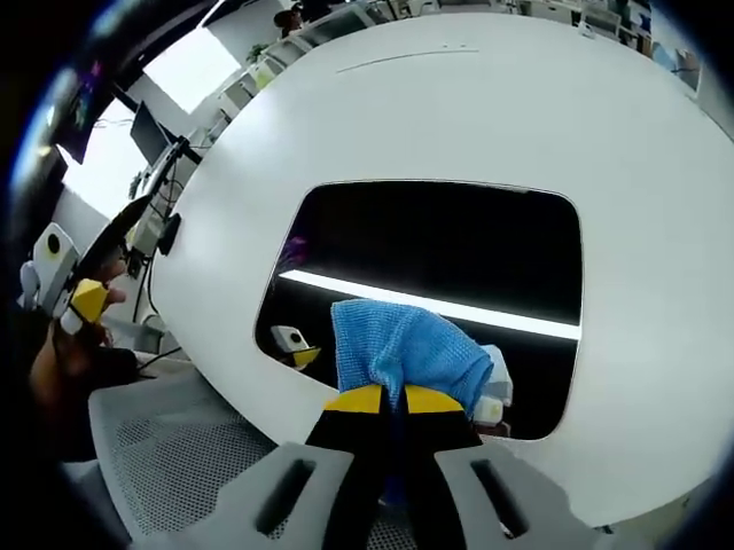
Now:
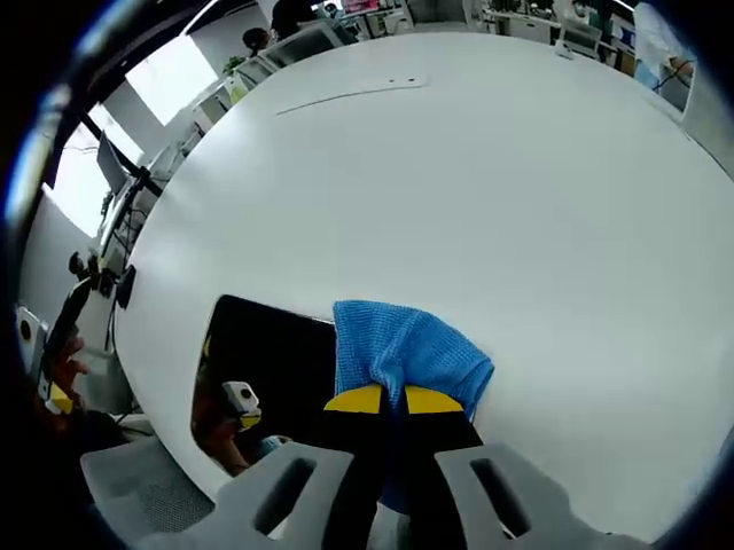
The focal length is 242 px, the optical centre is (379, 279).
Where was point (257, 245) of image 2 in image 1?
[351, 147]
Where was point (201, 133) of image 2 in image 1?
[227, 118]
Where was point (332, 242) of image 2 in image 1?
[431, 137]
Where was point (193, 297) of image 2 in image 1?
[270, 203]
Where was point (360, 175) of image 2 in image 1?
[443, 100]
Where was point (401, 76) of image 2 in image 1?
[451, 43]
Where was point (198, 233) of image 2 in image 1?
[271, 157]
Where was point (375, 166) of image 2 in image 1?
[453, 95]
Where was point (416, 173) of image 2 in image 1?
[489, 100]
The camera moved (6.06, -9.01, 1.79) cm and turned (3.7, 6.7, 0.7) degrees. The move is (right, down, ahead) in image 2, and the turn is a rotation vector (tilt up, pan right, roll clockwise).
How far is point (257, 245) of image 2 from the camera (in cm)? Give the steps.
In image 1: (351, 147)
Lens distortion: too large to triangulate
Depth by eye: about 21.1 cm
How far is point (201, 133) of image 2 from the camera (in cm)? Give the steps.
In image 1: (227, 118)
Lens distortion: too large to triangulate
Depth by eye: about 315.3 cm
